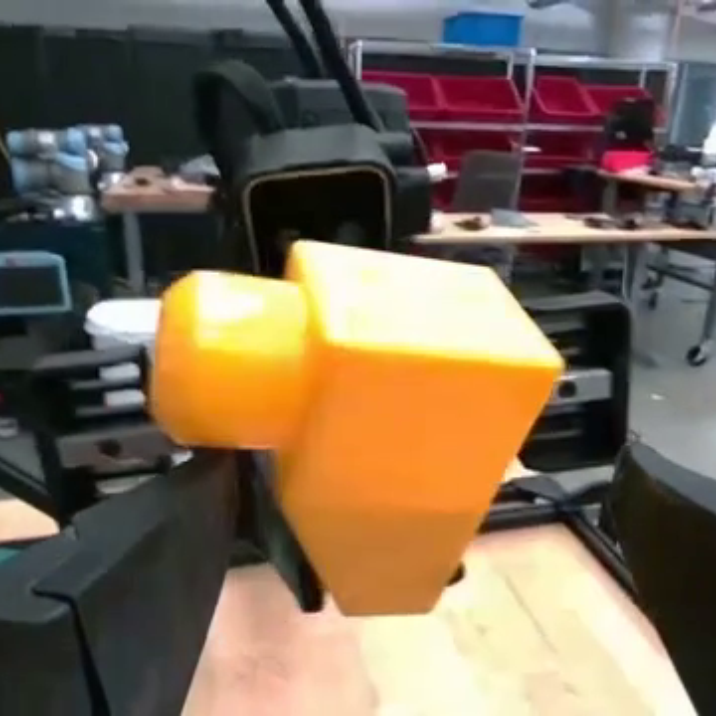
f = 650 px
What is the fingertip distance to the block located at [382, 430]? 11 millimetres.
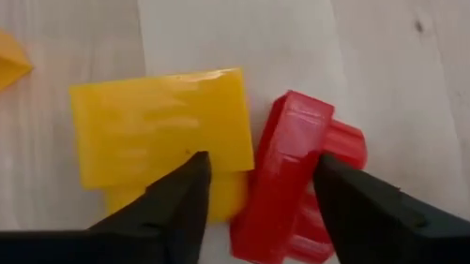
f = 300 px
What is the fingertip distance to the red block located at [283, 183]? 14 millimetres.
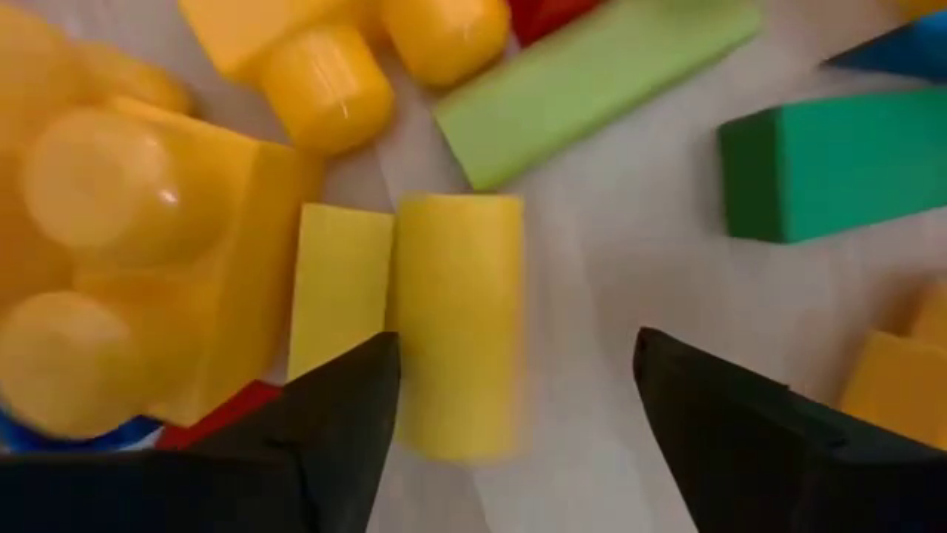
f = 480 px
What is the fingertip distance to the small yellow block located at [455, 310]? 18 millimetres.
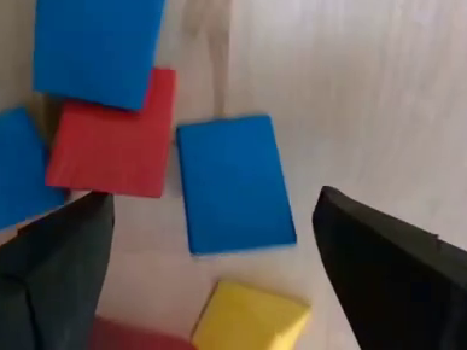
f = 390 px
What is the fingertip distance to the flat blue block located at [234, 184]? 8 millimetres.
